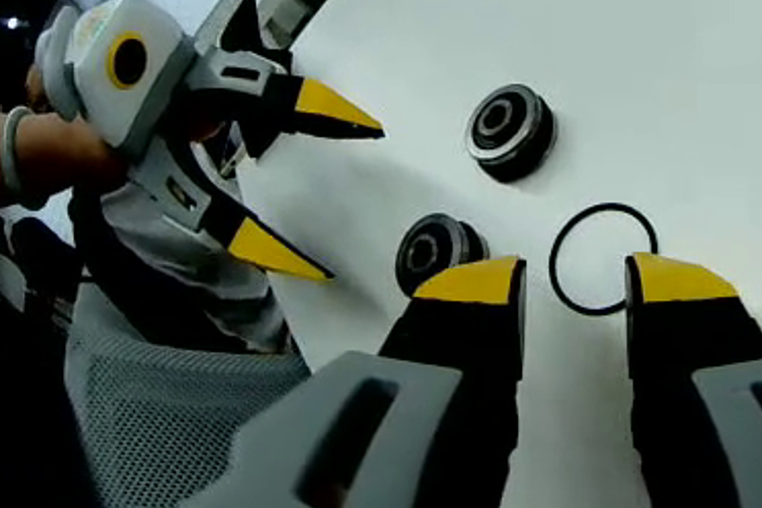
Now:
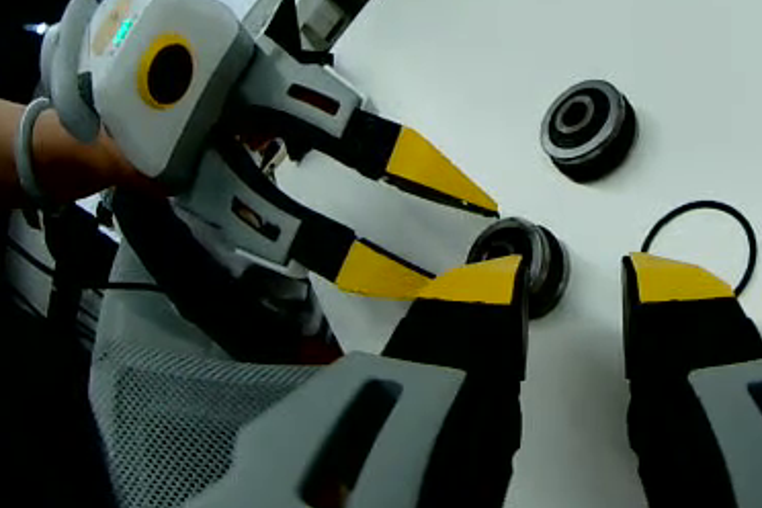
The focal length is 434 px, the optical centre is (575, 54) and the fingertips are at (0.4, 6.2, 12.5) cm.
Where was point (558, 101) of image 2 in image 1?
[482, 104]
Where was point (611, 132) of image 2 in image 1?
[527, 134]
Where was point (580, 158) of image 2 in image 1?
[498, 159]
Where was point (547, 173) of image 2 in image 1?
[471, 171]
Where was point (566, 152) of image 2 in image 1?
[486, 153]
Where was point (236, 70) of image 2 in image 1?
[182, 67]
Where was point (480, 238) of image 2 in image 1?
[409, 232]
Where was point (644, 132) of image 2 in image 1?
[561, 134]
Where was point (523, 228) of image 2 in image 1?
[445, 224]
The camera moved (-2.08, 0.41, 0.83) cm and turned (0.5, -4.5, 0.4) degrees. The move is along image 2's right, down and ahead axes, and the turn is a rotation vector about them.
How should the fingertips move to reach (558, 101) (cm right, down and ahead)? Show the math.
Match in image 1: (482, 104)
Lens distortion: small
Corrected for the turn = (482, 104) rotated by (-0.5, 4.5, -0.4) degrees = (517, 108)
Shift in x = 517 - 558 = -41 px
Pixels from centre = 517 - 575 = -58 px
Depth = (focal length × move right - pixels from centre × move ahead) / shift = (434 × (-2.08) - (-58) × 0.83) / (-41) = (-902.72 - (-48.14)) / (-41) = -854.58 / (-41) = 20.8 cm
Right of the camera = (x - centre x) × depth / focal length = (558 - 575) × 20.8 / 434 = -0.8 cm
Down from the camera = (y - centre y) × depth / focal length = (101 - 54) × 20.8 / 434 = 2.3 cm
From the fingertips = (right, down, depth) - fingertips = (-0.8, 2.3, 20.8) - (0.4, 6.2, 12.5) = (-1.2, -3.9, 8.3) cm
Between the fingers? no
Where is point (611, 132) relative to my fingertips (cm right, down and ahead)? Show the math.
Match in image 1: (527, 134)
Lens distortion: small
Corrected for the turn = (527, 134) rotated by (-0.5, 4.5, -0.4) degrees = (562, 138)
Shift in x = 562 - 611 = -49 px
Pixels from centre = 562 - 575 = -13 px
Depth = (focal length × move right - pixels from centre × move ahead) / shift = (434 × (-2.08) - (-13) × 0.83) / (-49) = (-902.72 - (-10.79)) / (-49) = -891.93 / (-49) = 18.2 cm
Right of the camera = (x - centre x) × depth / focal length = (611 - 575) × 18.2 / 434 = 1.5 cm
Down from the camera = (y - centre y) × depth / focal length = (132 - 54) × 18.2 / 434 = 3.3 cm
From the fingertips = (right, down, depth) - fingertips = (1.5, 3.3, 18.2) - (0.4, 6.2, 12.5) = (1.1, -2.9, 5.7) cm
Between the fingers? no
